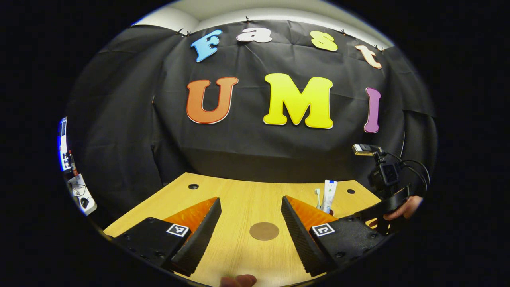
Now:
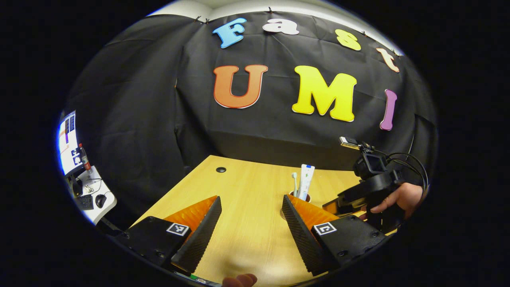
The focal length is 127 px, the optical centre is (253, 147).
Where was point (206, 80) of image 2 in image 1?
[181, 95]
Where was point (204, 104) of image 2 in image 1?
[178, 120]
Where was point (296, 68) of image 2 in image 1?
[266, 77]
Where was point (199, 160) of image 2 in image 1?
[174, 177]
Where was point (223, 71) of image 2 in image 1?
[195, 86]
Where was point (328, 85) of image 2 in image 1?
[301, 91]
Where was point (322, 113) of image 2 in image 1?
[296, 122]
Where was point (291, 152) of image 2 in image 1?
[265, 166]
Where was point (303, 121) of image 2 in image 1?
[276, 133]
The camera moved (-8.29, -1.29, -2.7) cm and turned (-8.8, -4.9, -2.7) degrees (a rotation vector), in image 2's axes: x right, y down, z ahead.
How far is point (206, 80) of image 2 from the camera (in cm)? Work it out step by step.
Same point in image 1: (181, 95)
Lens distortion: too large to triangulate
Depth by eye ~ 56.9 cm
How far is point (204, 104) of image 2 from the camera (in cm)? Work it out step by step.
Same point in image 1: (178, 120)
Lens distortion: too large to triangulate
Depth by eye ~ 61.1 cm
